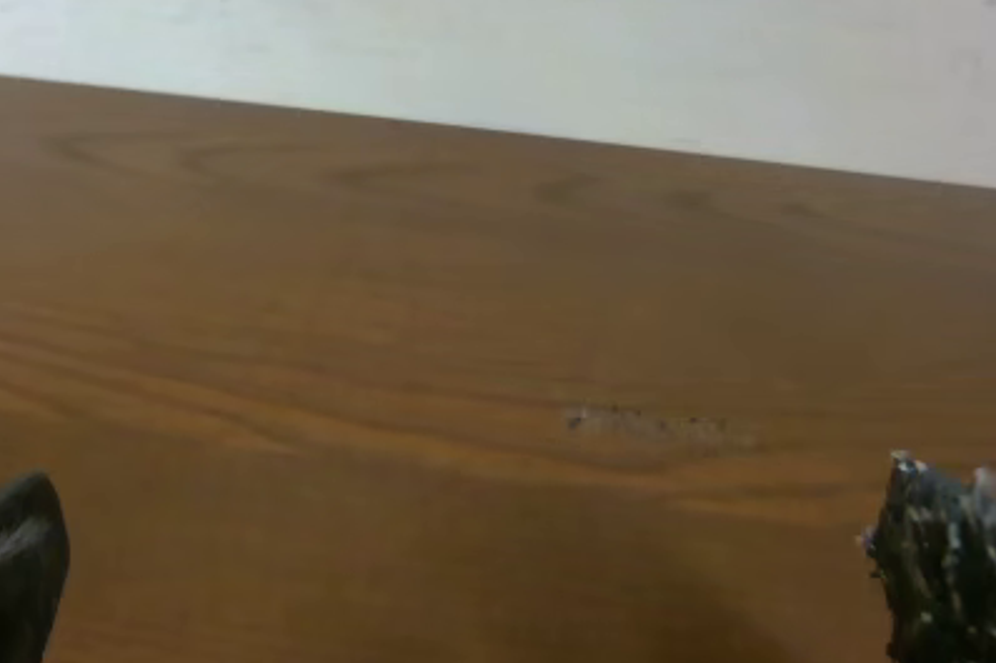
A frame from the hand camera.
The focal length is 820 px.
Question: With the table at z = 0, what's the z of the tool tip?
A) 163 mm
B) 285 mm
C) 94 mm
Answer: A

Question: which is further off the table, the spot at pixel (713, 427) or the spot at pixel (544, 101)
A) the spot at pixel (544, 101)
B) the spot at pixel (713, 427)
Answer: A

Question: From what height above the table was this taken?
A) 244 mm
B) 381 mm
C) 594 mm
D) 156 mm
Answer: A

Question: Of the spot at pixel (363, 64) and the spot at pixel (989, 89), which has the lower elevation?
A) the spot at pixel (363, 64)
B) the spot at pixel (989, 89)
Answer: A

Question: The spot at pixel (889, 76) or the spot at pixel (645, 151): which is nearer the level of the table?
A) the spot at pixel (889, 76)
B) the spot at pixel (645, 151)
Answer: B

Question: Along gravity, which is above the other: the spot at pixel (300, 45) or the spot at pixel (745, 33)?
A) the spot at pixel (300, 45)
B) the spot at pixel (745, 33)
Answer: B

